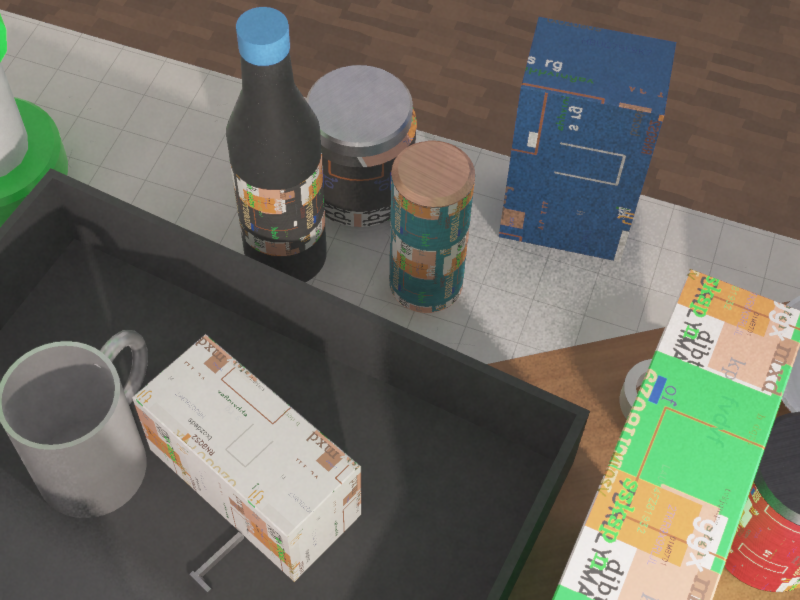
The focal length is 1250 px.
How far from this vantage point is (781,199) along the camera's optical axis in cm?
183.6

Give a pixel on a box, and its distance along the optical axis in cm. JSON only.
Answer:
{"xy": [584, 136], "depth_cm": 80.7}

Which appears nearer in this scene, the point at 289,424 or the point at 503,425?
the point at 289,424

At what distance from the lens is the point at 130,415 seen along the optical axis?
764 mm

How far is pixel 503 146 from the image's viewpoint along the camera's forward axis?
1879 millimetres

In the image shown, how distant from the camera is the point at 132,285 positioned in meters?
0.890

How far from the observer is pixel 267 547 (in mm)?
765

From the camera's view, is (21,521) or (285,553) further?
(21,521)

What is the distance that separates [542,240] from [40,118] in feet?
1.259

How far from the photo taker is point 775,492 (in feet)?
2.289

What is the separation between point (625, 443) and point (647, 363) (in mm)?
348

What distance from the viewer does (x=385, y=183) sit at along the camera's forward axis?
0.881 metres

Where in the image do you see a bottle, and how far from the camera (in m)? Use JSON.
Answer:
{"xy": [276, 153], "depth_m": 0.772}

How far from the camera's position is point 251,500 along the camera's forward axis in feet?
2.373

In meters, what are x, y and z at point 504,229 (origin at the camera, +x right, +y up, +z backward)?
(0.076, 0.052, -0.912)

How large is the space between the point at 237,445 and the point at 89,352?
0.345 ft

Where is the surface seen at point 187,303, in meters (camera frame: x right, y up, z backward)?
(-0.150, -0.002, -0.882)

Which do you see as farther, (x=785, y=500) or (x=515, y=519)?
(x=515, y=519)
